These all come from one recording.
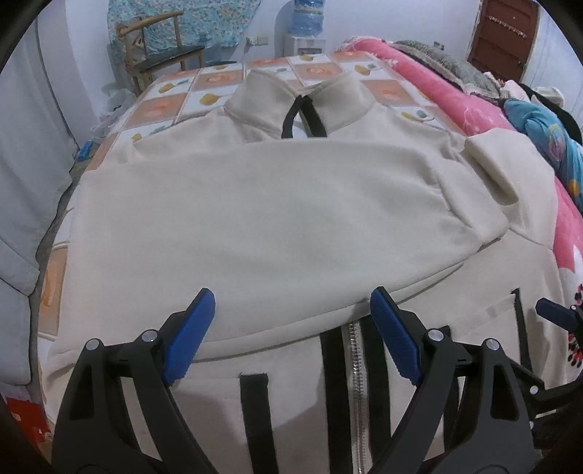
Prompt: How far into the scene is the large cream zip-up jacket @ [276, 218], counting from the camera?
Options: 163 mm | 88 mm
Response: 163 mm

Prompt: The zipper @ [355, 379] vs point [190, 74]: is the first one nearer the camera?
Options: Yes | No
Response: Yes

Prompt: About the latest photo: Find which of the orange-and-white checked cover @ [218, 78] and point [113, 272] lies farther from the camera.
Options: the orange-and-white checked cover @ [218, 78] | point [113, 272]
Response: the orange-and-white checked cover @ [218, 78]

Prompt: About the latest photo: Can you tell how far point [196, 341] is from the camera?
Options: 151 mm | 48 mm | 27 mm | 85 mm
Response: 85 mm

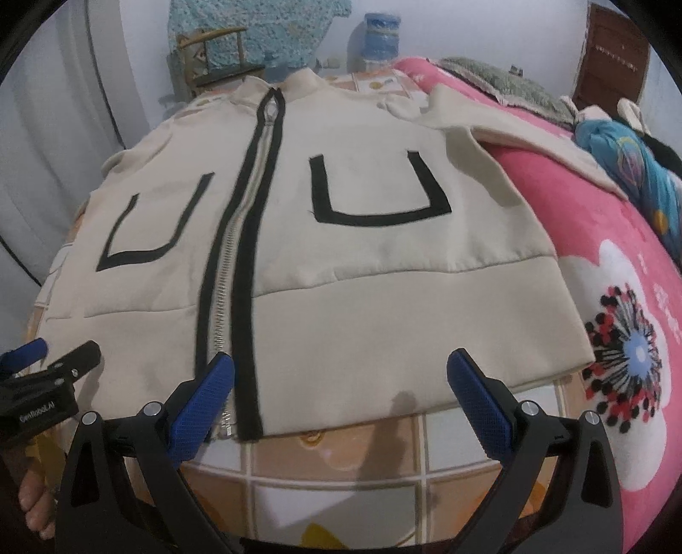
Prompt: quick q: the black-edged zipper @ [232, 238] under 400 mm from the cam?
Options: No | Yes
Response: Yes

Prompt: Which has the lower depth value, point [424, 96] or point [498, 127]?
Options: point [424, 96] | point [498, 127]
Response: point [498, 127]

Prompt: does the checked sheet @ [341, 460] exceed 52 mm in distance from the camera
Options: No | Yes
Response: Yes

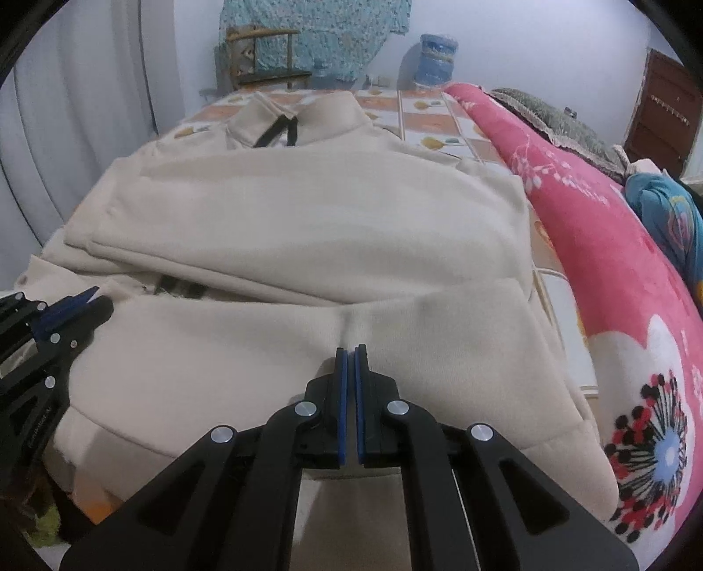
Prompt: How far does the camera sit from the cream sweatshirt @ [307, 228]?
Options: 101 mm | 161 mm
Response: 161 mm

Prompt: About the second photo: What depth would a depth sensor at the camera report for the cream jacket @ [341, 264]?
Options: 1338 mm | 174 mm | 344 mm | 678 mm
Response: 174 mm

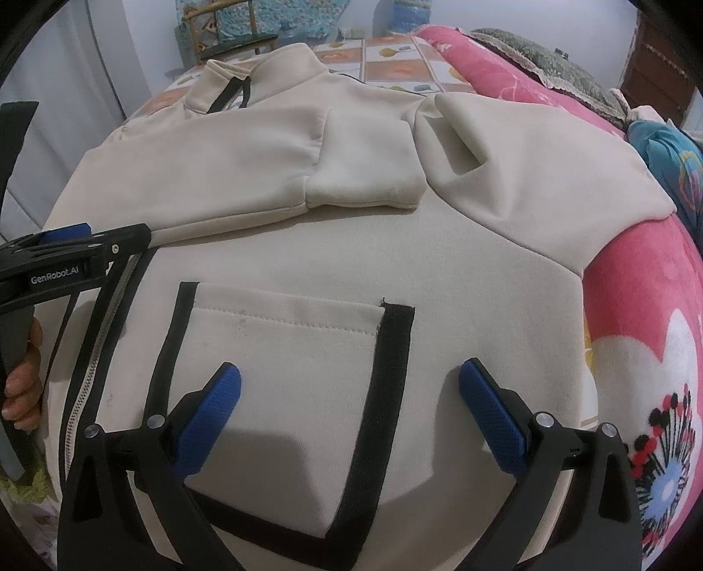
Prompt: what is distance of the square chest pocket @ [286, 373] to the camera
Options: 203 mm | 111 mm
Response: 111 mm

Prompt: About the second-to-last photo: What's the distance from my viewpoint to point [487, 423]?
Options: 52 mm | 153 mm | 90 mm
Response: 90 mm

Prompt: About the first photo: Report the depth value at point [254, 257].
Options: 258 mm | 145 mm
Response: 145 mm

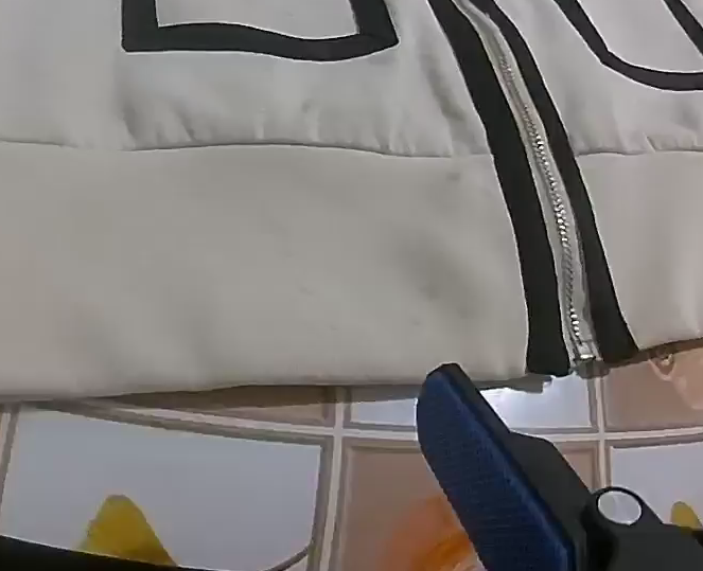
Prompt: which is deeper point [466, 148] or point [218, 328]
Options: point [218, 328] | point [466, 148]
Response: point [466, 148]

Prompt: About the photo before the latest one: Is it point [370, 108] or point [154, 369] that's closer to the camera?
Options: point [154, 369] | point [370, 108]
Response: point [154, 369]

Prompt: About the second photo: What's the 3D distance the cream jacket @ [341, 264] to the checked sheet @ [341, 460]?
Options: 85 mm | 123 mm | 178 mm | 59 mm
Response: 123 mm

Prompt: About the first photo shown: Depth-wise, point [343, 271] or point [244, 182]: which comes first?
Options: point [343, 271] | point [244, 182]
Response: point [343, 271]

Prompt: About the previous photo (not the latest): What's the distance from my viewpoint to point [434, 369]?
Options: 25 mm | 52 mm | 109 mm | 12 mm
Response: 109 mm

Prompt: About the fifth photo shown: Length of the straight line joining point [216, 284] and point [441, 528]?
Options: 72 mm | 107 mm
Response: 107 mm

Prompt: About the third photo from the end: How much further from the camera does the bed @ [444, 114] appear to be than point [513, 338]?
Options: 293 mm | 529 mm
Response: 293 mm

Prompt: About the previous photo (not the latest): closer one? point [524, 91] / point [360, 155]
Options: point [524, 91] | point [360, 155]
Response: point [360, 155]

